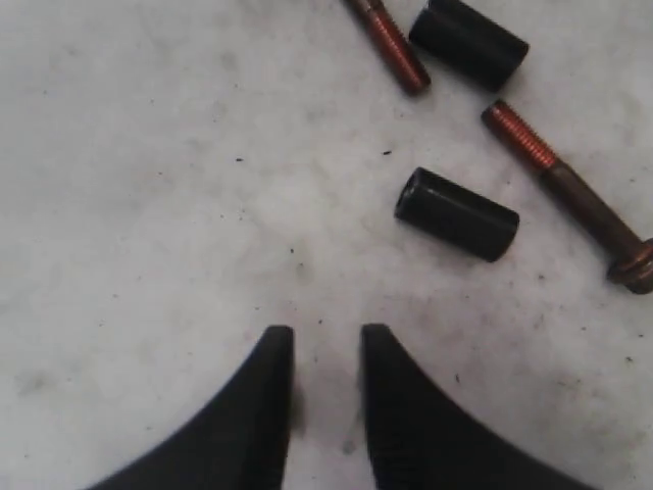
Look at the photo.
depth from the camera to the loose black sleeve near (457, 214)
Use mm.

Approx. 149 millimetres.

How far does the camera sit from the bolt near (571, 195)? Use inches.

Approx. 6.2 inches.

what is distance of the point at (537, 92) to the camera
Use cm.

Approx. 16.5 centimetres.

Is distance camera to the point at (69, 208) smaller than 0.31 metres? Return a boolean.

True

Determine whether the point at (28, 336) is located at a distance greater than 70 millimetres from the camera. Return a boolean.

True

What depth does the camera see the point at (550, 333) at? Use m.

Approx. 0.163 metres.

